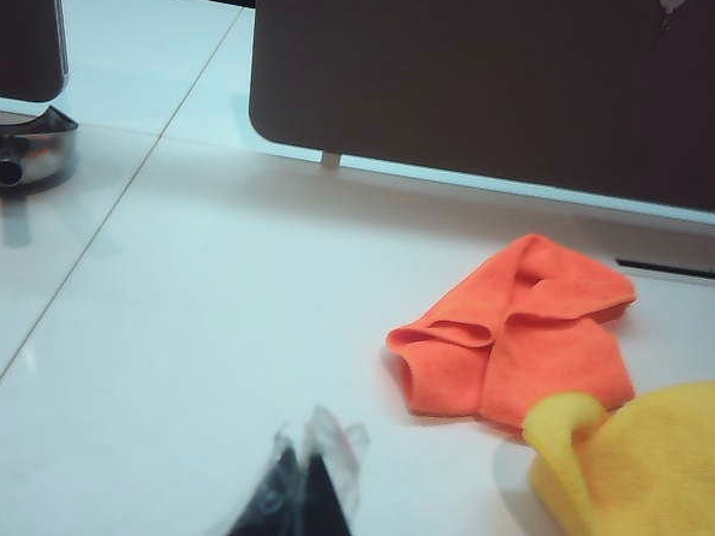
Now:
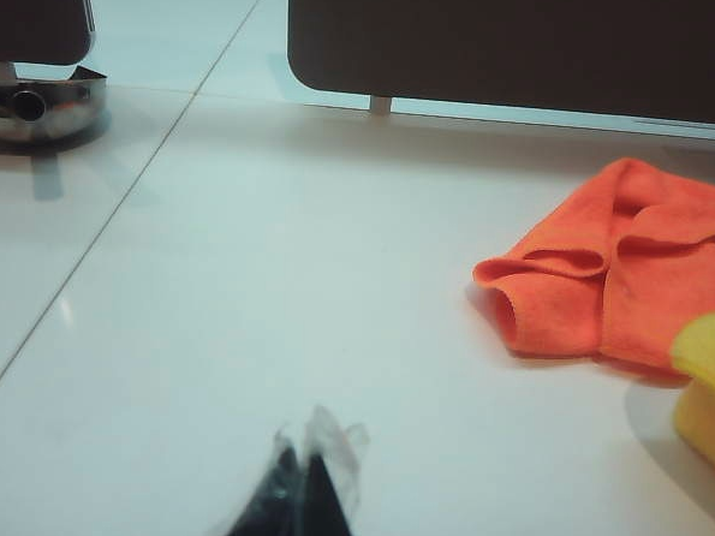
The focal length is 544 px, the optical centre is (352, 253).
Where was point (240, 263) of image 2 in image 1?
[188, 318]
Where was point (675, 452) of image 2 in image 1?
[525, 502]
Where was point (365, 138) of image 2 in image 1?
[313, 193]
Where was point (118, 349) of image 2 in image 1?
[75, 397]
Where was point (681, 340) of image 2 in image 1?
[532, 414]
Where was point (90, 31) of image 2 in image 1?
[64, 74]
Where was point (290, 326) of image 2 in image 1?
[226, 380]
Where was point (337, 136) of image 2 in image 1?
[287, 189]
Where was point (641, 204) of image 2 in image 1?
[539, 277]
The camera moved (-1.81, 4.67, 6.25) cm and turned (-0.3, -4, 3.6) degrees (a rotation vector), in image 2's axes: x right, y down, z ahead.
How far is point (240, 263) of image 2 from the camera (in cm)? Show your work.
In image 1: (188, 318)
Lens distortion: small
Without the rotation = (188, 318) rotated by (0.3, 4, -3.6) degrees = (233, 323)
Parallax in y = 323 - 263 = 60 px
Pixels from centre = 323 - 253 = 70 px
Depth = (focal length × move down - pixels from centre × move ahead) / parallax = (544 × 4.67 - 70 × 6.25) / 60 = (2540.48 - 437.5) / 60 = 2102.98 / 60 = 35.0 cm
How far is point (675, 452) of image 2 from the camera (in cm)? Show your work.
In image 1: (525, 502)
Lens distortion: small
Without the rotation = (525, 502) rotated by (0.3, 4, -3.6) degrees = (583, 492)
Parallax in x = 583 - 675 = -92 px
Pixels from centre = 583 - 352 = 231 px
Depth = (focal length × move right - pixels from centre × move ahead) / parallax = (544 × (-1.81) - 231 × 6.25) / (-92) = (-984.64 - 1443.75) / (-92) = -2428.39 / (-92) = 26.4 cm
